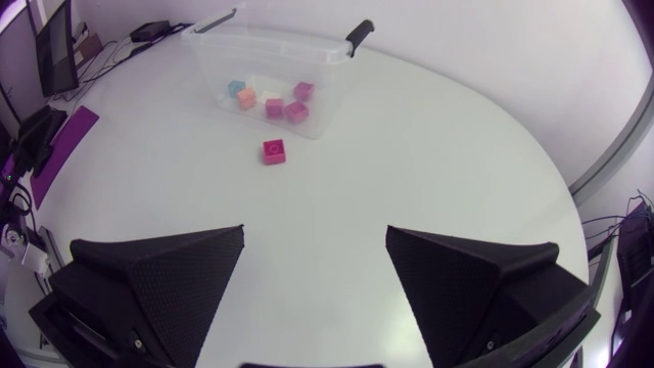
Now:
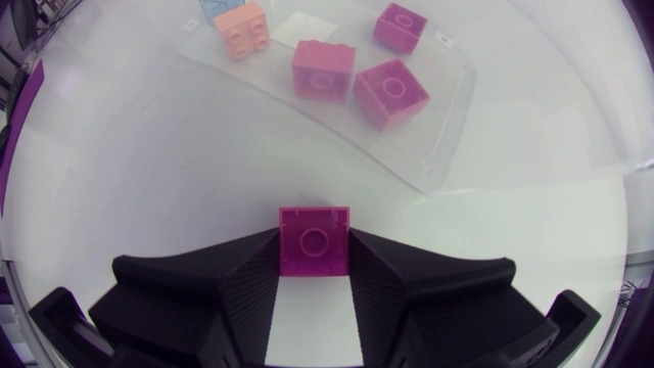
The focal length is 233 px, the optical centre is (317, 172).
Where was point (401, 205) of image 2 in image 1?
[303, 143]
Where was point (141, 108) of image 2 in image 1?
[204, 126]
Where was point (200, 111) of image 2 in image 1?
[233, 126]
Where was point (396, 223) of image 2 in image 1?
[302, 148]
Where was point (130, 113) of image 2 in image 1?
[198, 128]
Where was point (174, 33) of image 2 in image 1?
[213, 99]
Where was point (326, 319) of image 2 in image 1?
[280, 178]
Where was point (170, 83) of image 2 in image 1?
[217, 118]
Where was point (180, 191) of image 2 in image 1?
[226, 148]
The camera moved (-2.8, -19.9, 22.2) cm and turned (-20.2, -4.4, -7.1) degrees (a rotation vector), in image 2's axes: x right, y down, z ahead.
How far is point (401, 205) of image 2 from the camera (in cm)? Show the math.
Match in image 1: (303, 143)
Lens distortion: small
With the camera's turn undone = (303, 143) rotated by (20.2, 4.4, 7.1) degrees = (330, 51)
Shift in y = 51 − 205 = -154 px
Pixels from centre = 51 − 172 = -121 px
Depth = (focal length × move down − pixels from centre × move ahead) / shift = (233 × (-19.9) − (-121) × 22.2) / (-154) = (-4636.7 − (-2686.2)) / (-154) = -1950.5 / (-154) = 12.7 cm
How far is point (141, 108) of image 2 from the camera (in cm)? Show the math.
Match in image 1: (204, 126)
Lens distortion: too large to triangulate
Estimated depth ≈ 14.0 cm
